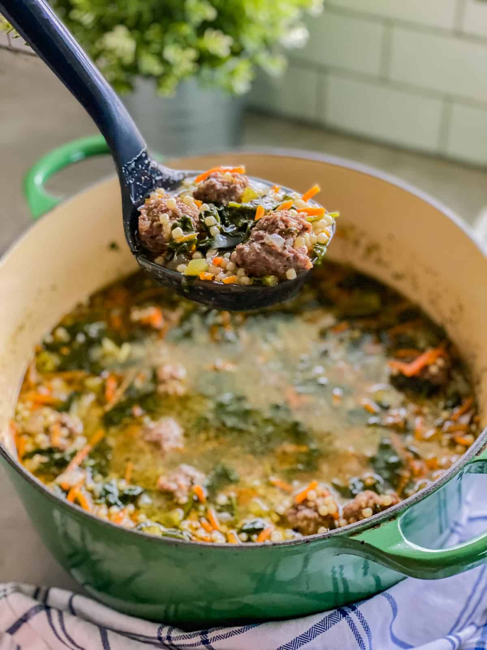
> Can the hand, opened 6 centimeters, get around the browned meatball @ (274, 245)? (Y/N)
Y
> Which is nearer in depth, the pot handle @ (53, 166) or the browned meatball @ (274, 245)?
browned meatball
